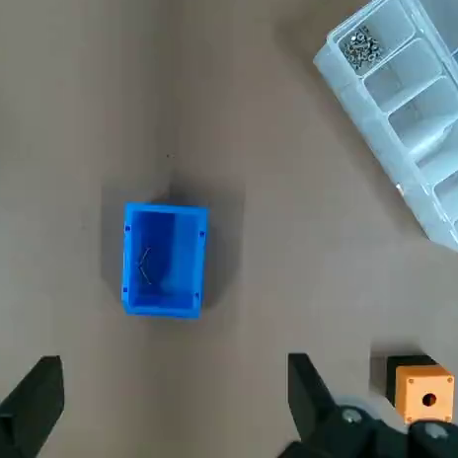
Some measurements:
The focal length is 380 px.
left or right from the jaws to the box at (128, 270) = Left.
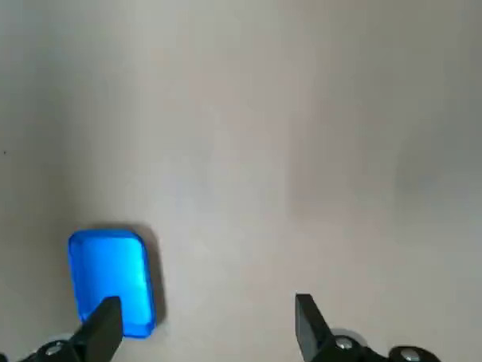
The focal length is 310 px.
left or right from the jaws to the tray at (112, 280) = Left.
